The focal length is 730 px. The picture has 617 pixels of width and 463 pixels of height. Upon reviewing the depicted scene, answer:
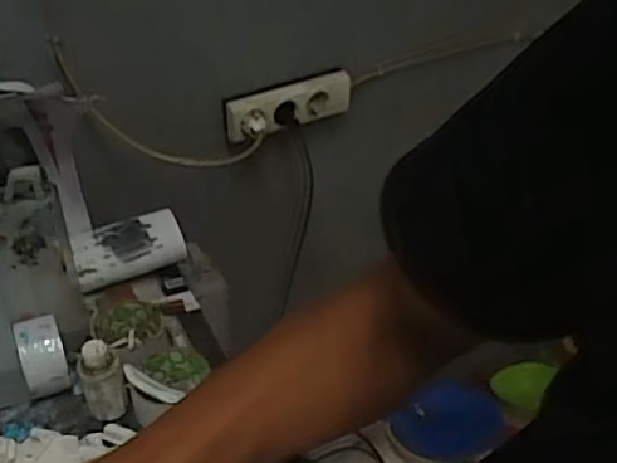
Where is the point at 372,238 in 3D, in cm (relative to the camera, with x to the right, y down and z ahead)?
(10.3, 1.7, 132.4)

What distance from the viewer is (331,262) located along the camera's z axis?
4.276 feet

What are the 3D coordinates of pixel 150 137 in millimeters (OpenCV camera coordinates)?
(-237, -138, 1086)

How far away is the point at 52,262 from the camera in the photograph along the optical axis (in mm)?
725

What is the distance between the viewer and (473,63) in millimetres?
1255

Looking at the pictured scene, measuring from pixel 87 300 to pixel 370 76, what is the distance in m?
0.546

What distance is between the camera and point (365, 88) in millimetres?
1162

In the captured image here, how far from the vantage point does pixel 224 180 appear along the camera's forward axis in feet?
3.552

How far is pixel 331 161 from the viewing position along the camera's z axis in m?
1.209

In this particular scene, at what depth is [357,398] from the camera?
0.438m

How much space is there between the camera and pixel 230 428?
0.399 m

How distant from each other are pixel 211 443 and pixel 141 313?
0.437m

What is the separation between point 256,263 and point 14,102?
0.601 meters

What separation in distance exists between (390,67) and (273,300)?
402 mm

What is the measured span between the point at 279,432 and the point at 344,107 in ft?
2.563

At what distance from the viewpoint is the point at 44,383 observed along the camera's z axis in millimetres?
689

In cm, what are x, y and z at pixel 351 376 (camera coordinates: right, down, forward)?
(2.4, 8.6, 43.4)

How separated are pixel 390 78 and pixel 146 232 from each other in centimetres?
49.2
